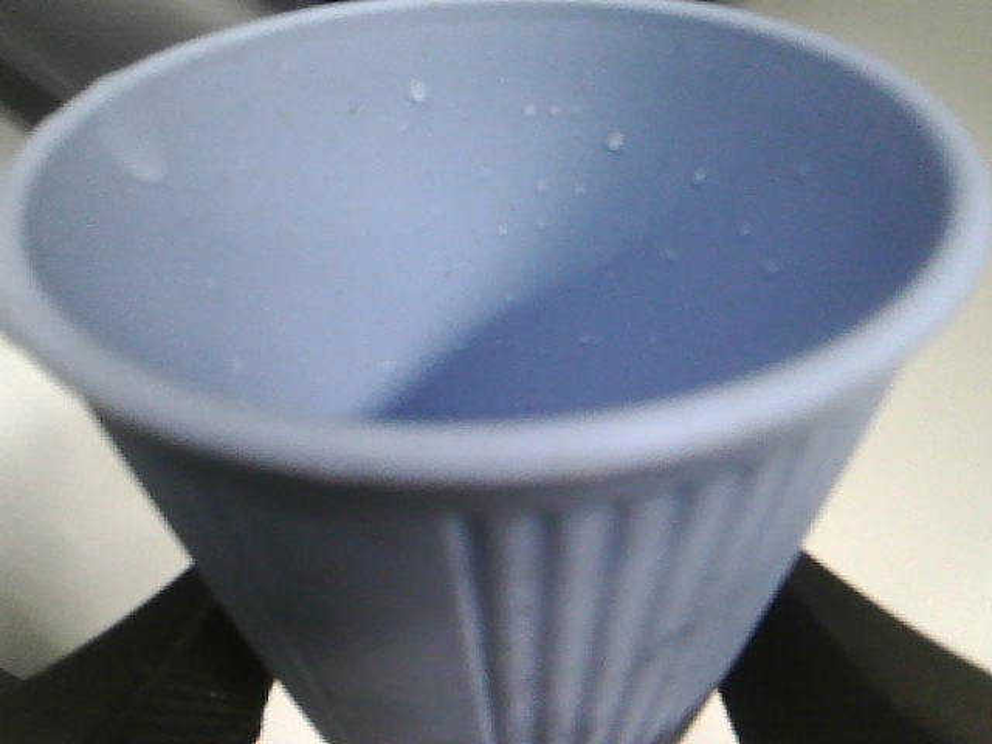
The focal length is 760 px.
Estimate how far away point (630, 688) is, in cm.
7.3
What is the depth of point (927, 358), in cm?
38.6
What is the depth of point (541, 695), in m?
0.068
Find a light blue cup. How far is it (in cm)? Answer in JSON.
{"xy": [490, 324], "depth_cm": 12.2}
